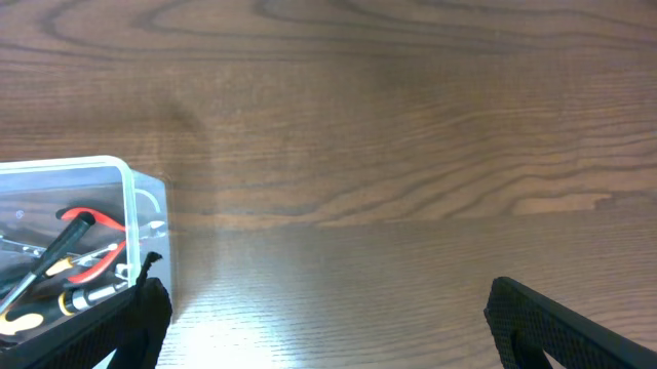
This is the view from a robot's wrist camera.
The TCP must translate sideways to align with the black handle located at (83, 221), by 0.25 m to the left.
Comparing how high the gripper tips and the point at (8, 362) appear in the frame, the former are higher.
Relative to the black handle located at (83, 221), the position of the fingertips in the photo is lower.
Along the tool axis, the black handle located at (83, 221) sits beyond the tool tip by 0.22 m.
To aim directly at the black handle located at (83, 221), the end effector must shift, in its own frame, down.
